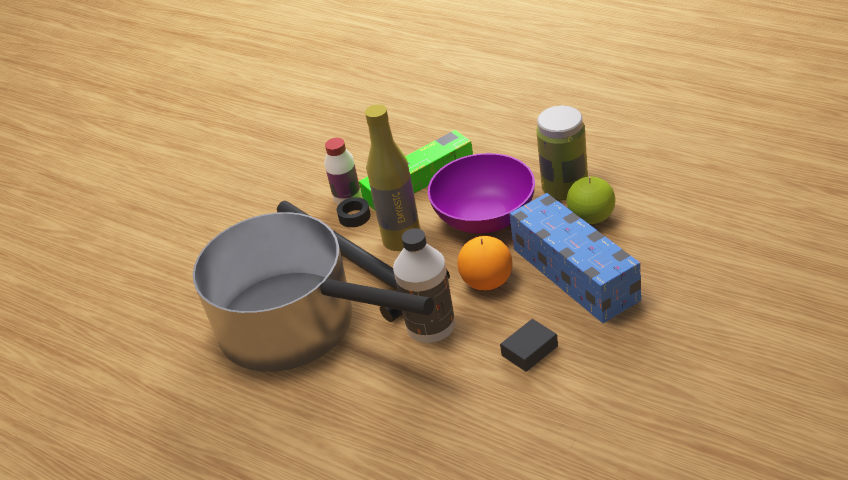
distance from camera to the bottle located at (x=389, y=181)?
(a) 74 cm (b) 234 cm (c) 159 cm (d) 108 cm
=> (c)
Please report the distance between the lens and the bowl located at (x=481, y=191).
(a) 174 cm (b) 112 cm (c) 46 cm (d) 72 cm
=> (a)
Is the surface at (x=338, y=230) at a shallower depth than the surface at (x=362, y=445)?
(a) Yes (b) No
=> (b)
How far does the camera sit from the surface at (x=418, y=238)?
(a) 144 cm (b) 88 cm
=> (a)
